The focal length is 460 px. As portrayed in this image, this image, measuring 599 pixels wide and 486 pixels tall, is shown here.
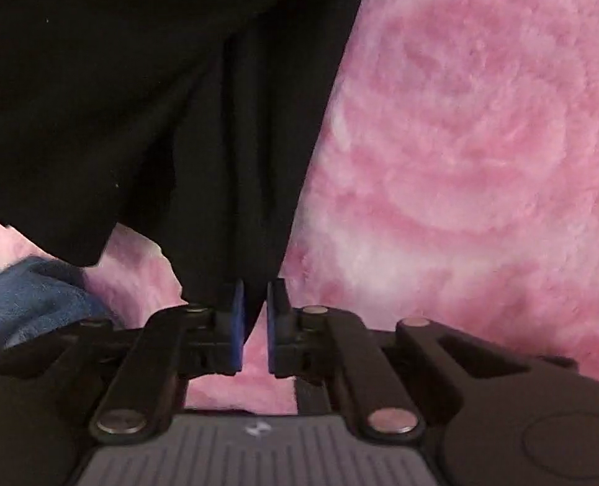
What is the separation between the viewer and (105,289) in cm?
25.4

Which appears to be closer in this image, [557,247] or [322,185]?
[557,247]

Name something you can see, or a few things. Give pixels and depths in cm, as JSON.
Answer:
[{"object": "pink rose-patterned bedspread", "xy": [546, 103], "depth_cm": 13.8}]

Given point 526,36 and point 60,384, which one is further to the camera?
point 526,36

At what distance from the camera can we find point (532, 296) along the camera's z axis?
15.1 cm

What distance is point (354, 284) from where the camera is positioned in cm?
18.2

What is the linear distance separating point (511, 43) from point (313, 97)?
2.97 inches

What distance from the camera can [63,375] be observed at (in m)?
0.066

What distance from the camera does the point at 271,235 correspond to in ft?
0.583

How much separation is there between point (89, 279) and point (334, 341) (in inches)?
8.45

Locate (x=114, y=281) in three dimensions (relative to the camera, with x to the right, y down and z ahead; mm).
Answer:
(-103, 24, 249)

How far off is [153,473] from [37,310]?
21.3cm

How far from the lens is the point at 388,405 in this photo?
0.213 feet

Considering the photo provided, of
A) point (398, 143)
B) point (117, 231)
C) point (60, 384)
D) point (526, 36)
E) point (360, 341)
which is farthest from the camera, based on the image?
point (117, 231)

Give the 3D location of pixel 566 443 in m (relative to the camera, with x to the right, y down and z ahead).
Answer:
(0.037, 0.029, 0.054)

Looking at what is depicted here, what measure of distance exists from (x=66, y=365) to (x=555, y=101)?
0.158m

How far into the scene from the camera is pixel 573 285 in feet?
0.469

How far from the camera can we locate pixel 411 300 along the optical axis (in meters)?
0.172
